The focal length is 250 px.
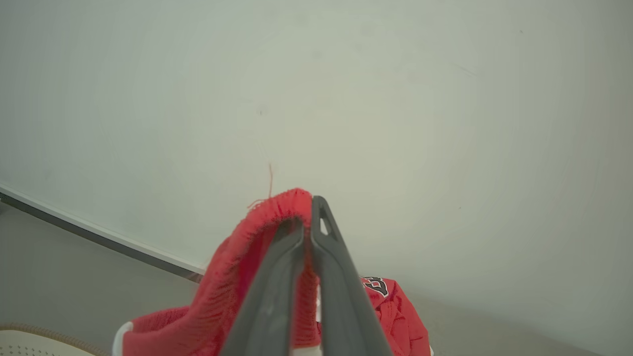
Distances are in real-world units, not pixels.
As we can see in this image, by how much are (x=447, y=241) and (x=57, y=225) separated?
1.196m

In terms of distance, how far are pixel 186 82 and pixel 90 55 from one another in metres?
0.292

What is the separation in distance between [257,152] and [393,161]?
0.345 meters

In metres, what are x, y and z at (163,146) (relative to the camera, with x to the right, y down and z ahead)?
(-0.423, -0.088, 0.676)

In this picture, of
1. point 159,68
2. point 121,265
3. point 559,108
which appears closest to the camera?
point 559,108

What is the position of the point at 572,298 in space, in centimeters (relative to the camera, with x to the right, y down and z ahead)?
(70.7, 33.0, 59.5)

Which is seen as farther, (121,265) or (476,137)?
(121,265)

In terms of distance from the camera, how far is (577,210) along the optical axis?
0.538m

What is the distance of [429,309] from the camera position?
0.487 meters

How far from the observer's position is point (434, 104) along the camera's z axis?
537 millimetres

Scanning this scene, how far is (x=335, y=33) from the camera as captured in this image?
0.532 metres

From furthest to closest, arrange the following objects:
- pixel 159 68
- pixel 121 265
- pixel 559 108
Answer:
1. pixel 121 265
2. pixel 159 68
3. pixel 559 108

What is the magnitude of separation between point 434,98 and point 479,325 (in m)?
0.502

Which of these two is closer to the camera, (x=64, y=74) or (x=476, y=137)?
(x=476, y=137)

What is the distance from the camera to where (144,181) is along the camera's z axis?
0.713 m

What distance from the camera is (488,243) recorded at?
597mm

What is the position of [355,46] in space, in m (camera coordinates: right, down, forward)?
(0.083, -0.281, 0.533)

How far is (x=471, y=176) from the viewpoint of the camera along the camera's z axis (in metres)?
0.565

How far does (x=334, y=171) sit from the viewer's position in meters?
0.620

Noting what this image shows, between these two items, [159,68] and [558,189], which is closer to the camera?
[558,189]

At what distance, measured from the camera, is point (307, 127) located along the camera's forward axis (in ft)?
1.975

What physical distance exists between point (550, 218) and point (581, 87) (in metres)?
0.296

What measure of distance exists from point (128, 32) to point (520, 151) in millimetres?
979
